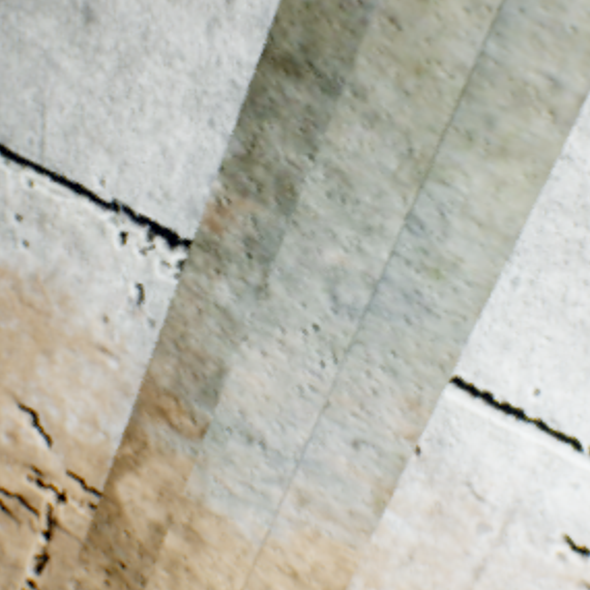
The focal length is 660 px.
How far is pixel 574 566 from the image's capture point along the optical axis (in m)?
0.61

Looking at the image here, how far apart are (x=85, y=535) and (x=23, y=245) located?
0.33m

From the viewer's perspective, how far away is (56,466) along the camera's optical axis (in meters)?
0.79

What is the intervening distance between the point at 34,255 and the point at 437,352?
0.44m

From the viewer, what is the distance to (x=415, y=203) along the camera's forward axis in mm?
532

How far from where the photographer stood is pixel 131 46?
2.05ft

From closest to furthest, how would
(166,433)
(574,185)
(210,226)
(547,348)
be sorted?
(574,185), (547,348), (210,226), (166,433)

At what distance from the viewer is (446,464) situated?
628mm

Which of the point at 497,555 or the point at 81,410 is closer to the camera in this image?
the point at 497,555

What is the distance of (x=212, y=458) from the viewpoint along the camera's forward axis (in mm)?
637

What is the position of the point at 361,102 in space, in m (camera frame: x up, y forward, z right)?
(0.15, 0.50, 0.05)

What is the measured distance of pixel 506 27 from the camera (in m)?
0.48

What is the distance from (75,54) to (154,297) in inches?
10.1

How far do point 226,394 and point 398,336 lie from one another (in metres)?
0.16

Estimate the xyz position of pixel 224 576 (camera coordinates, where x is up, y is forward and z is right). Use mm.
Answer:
(-257, 665, -63)

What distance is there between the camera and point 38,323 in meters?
0.75

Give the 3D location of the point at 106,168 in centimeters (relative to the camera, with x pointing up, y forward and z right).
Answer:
(13, 67, -19)

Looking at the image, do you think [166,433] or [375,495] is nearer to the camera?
[375,495]

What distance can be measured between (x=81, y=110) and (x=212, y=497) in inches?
15.6

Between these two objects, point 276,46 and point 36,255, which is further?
point 36,255

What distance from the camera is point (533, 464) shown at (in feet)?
1.97

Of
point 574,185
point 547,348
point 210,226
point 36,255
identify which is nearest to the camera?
point 574,185

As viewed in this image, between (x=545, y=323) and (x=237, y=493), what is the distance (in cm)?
32
